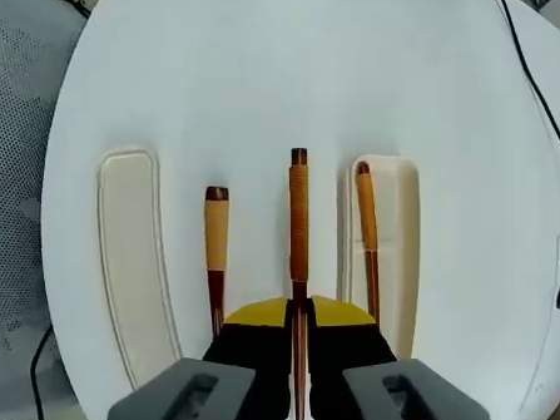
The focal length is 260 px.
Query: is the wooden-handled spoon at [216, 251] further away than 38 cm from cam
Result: no
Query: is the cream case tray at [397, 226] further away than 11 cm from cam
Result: yes
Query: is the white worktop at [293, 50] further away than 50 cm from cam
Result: no
